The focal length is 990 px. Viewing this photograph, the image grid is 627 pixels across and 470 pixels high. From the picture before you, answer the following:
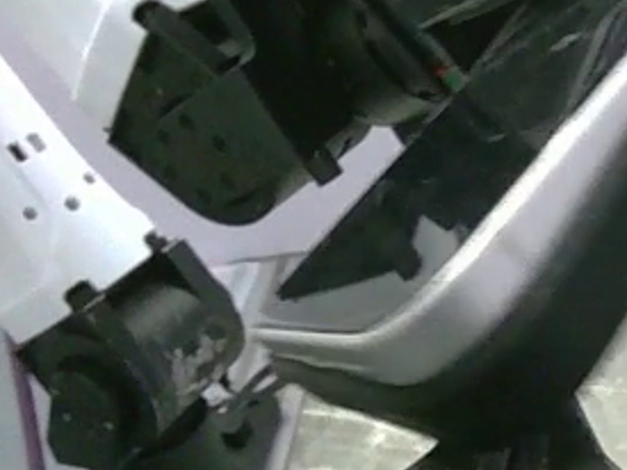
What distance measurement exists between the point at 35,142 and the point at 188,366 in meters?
0.115

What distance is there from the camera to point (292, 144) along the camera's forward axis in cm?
32.6

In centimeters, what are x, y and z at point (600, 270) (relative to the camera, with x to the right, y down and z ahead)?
(2.9, 0.4, 9.7)

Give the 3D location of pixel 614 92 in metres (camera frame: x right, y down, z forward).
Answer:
(0.031, -0.015, 0.100)

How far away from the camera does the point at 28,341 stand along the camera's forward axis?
1.529 ft

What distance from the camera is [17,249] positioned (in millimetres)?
453

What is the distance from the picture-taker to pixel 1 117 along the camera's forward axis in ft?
1.492

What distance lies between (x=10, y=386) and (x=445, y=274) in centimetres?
66.3

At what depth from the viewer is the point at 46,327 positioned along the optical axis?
459mm

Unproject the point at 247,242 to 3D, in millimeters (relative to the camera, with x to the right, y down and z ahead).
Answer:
(-47, 7, 808)

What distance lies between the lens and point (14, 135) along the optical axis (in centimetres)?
45.6

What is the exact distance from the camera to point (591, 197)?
0.096 m

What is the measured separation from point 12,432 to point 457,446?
599 mm

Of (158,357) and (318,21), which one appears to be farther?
(158,357)

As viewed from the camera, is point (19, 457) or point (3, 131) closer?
point (3, 131)

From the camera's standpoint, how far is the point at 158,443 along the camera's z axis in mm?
484

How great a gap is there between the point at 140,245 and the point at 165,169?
0.120 metres

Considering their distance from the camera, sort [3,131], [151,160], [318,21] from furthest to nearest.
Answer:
1. [3,131]
2. [151,160]
3. [318,21]

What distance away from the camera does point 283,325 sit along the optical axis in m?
0.138

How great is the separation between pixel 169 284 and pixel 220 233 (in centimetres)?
32.8

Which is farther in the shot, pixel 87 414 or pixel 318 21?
pixel 87 414

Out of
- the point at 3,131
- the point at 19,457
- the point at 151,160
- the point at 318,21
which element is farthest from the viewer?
the point at 19,457

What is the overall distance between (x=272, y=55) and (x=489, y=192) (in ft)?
0.672
